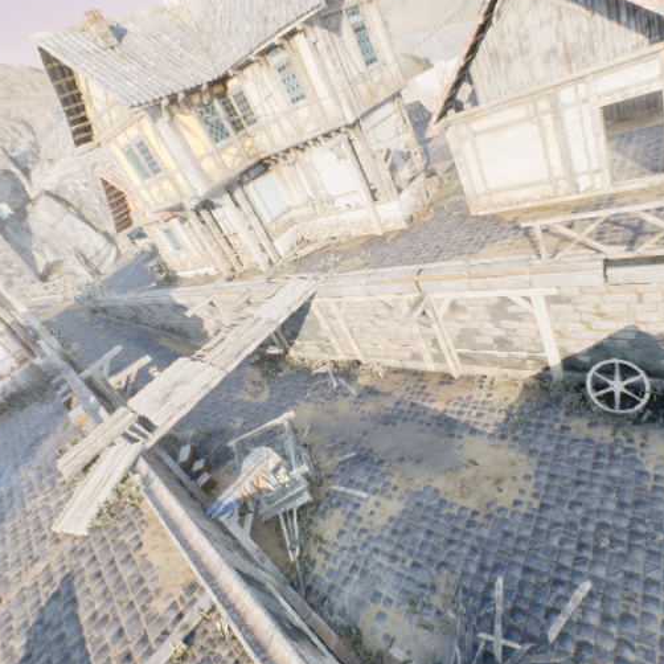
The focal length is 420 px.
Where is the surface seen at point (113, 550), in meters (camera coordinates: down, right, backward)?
(3.96, -4.00, -8.20)

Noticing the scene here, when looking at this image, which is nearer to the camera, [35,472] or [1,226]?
[35,472]

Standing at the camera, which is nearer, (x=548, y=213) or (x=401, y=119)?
(x=548, y=213)

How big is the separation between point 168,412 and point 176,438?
20.5 feet

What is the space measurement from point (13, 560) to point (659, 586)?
1200cm

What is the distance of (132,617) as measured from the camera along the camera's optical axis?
22.4 ft

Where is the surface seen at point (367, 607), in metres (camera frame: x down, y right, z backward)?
(5.31, 0.70, -8.74)

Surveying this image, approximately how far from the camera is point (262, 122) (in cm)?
1451

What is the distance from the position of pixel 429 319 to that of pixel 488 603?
618cm

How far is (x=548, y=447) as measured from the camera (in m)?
9.58

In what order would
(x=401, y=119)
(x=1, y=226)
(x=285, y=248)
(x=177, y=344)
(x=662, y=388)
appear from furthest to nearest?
(x=1, y=226) → (x=177, y=344) → (x=285, y=248) → (x=401, y=119) → (x=662, y=388)

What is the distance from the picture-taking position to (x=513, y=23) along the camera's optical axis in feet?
29.8

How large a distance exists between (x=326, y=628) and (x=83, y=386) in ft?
39.3

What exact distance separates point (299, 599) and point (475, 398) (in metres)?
6.32

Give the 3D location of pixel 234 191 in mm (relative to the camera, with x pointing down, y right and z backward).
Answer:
(-5347, -3638, -15557)

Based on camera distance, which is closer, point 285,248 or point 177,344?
point 285,248

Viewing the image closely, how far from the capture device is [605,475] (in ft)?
28.2

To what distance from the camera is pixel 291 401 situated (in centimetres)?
1527

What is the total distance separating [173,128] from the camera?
13114mm

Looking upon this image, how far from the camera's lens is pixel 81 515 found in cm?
934

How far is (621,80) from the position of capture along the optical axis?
884 centimetres

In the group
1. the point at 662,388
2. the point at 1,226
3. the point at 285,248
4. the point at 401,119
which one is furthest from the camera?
the point at 1,226

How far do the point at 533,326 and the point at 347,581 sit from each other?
7068 mm
